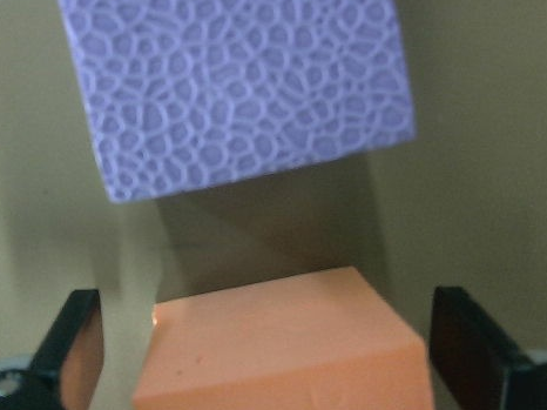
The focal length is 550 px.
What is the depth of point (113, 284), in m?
0.17
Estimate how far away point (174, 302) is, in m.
0.17
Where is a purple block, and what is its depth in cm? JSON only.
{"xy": [229, 11], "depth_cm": 9.7}
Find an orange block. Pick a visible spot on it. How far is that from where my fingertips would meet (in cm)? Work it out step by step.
Where the fingertips would meet: pixel (266, 300), depth ≈ 15.9 cm
Orange block: pixel (302, 362), depth ≈ 11.0 cm
Ahead = object depth - fingertip depth = 11.0 - 15.9 = -4.9 cm
Right of the fingertips ≈ 0.4 cm
Down from the fingertips ≈ 0.0 cm
Straight-line distance = sqrt(ahead^2 + right^2 + down^2) = sqrt((-4.9)^2 + 0.4^2 + 0.0^2) = 4.9 cm
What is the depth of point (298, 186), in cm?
16.6
